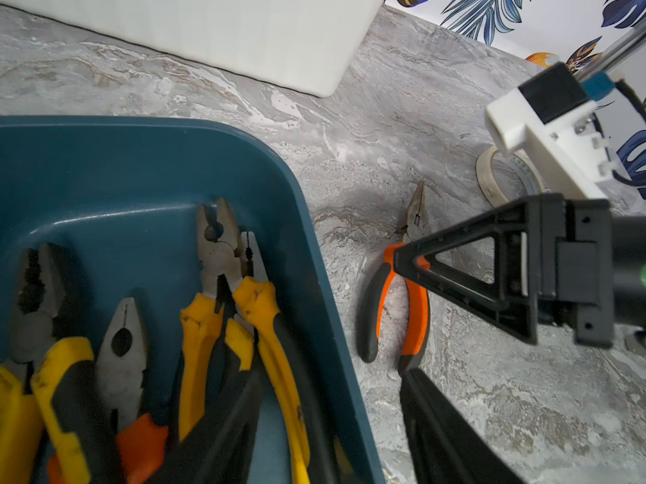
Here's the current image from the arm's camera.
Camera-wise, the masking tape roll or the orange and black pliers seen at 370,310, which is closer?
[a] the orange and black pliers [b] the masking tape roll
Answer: a
